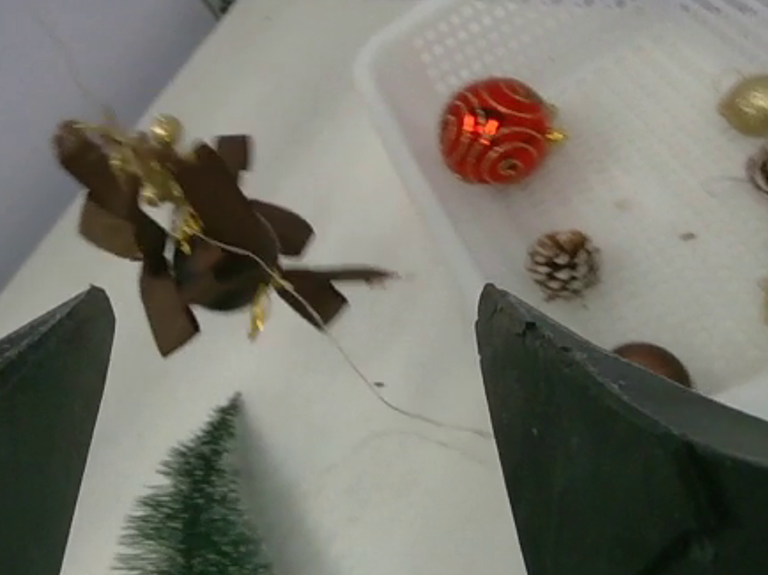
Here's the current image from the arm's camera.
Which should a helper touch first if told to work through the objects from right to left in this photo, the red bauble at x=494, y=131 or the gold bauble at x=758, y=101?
the gold bauble
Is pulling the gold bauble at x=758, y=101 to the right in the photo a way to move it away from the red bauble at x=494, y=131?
yes
